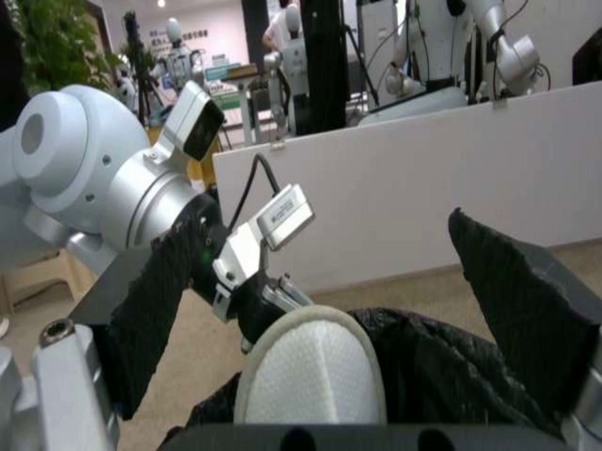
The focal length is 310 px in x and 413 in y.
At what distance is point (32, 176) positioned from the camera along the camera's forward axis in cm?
22.4

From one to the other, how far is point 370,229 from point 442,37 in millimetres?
756

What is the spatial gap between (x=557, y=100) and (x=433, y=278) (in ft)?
1.79

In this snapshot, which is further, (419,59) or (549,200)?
(419,59)

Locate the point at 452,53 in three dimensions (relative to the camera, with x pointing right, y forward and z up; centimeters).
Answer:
(63.3, 128.5, 55.0)

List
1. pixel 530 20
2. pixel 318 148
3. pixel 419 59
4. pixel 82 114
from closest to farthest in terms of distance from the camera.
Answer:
pixel 82 114, pixel 318 148, pixel 419 59, pixel 530 20

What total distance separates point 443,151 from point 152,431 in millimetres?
993

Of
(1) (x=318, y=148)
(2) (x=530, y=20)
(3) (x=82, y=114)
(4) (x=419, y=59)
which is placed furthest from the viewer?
(2) (x=530, y=20)

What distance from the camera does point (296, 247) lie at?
1004 mm

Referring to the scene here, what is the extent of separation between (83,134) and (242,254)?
0.461 ft

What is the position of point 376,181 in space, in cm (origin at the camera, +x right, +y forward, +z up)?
(23.4, 96.8, 10.6)

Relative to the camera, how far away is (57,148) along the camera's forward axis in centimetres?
22.2

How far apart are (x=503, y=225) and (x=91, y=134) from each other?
1.14 meters

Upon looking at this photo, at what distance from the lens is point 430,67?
4.388ft

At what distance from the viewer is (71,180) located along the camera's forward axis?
233 millimetres

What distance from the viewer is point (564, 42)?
1.60 metres

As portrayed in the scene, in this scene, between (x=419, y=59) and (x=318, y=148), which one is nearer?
(x=318, y=148)

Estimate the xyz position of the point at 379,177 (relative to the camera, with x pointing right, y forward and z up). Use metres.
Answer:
(0.241, 0.965, 0.116)

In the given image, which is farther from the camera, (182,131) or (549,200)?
(549,200)

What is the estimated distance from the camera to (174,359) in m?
0.92

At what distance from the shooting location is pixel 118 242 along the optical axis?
245 mm

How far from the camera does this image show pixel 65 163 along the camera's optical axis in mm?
227

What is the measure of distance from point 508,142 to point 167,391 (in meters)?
1.15
